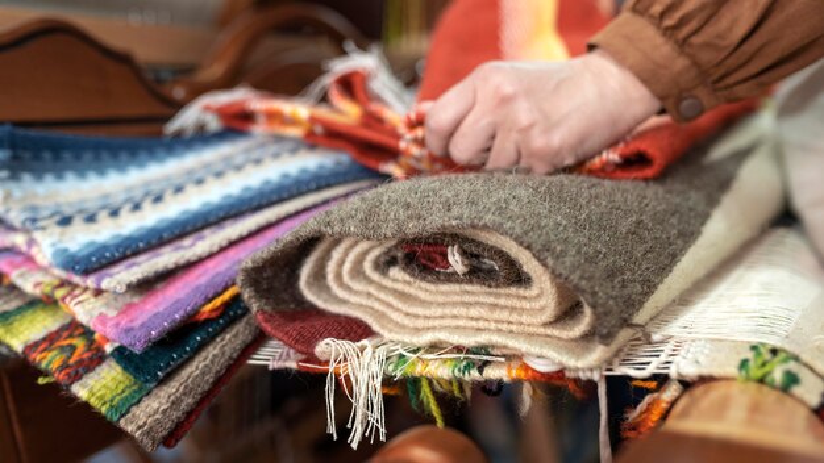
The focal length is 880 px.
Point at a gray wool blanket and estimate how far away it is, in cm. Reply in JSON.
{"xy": [523, 251], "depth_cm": 49.1}
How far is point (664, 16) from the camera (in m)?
0.591
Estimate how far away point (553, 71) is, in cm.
60.2
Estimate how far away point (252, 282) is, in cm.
57.4
